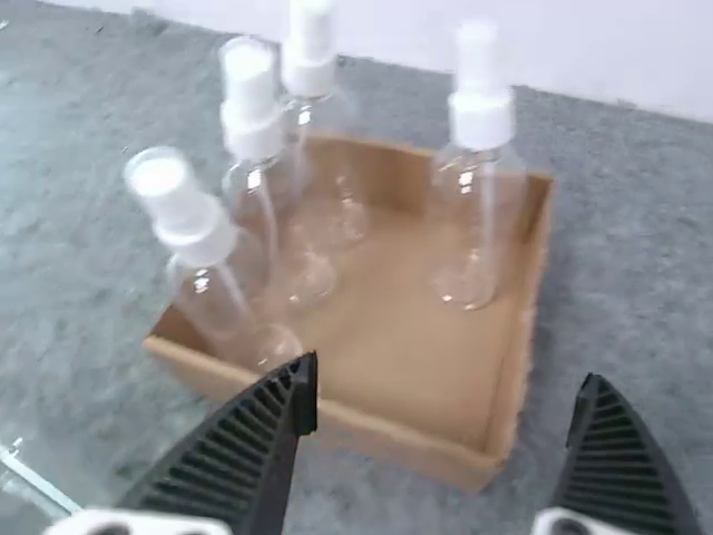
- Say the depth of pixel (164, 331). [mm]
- 285 millimeters
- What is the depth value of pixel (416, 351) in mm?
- 331 millimeters
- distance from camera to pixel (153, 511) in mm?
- 78 millimeters
